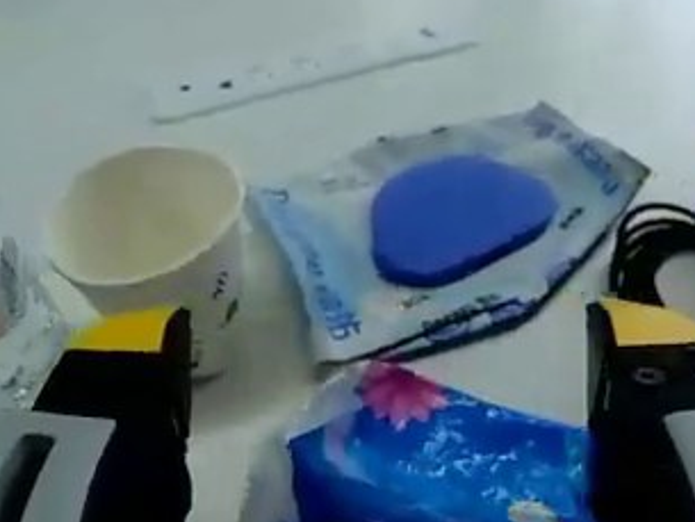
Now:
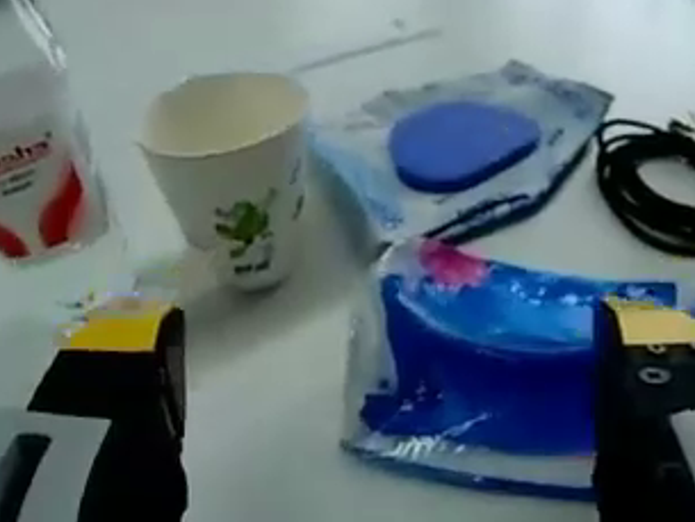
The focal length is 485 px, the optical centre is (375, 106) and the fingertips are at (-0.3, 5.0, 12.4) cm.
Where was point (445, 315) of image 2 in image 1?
[369, 468]
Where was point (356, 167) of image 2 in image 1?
[322, 245]
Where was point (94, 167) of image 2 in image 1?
out of view
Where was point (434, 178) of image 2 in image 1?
[410, 271]
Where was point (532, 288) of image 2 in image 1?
[484, 436]
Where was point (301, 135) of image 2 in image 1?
[239, 231]
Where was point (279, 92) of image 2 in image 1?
[209, 182]
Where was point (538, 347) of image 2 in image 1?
out of view
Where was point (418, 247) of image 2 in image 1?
[361, 374]
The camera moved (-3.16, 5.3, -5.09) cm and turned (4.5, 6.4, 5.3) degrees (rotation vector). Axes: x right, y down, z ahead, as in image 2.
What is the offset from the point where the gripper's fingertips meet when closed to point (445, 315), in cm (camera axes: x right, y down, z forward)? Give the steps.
Match in image 1: (369, 468)
Lens distortion: too large to triangulate
Estimated depth ≈ 16.8 cm
Right of the camera ≈ 2.6 cm
Down from the camera ≈ 7.8 cm
Offset = (right, down, depth) − fingertips = (2.6, 7.8, 16.8) − (-0.3, 5.0, 12.4) = (2.9, 2.8, 4.4) cm
Between the fingers? no
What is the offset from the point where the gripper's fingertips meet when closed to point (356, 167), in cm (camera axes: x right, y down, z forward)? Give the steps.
Match in image 1: (322, 245)
Lens distortion: small
Corrected for the turn = (322, 245) rotated by (-4.5, -6.4, -5.3) degrees = (280, 297)
Shift in y = 297 − 167 = 130 px
Pixels from centre = 297 − 106 = 191 px
Depth = (focal length × move down − pixels from centre × move ahead) ÷ shift = (485 × 5.3 − 191 × (-5.09)) ÷ 130 = (2570.5 − (-972.19)) ÷ 130 = 3542.69 ÷ 130 = 27.3 cm
Right of the camera = (x − centre x) × depth ÷ focal length = (356 − 375) × 27.3 ÷ 485 = -1.1 cm
Down from the camera = (y − centre y) × depth ÷ focal length = (167 − 106) × 27.3 ÷ 485 = 3.4 cm
Offset = (right, down, depth) − fingertips = (-1.1, 3.4, 27.3) − (-0.3, 5.0, 12.4) = (-0.8, -1.6, 14.9) cm
Between the fingers? no
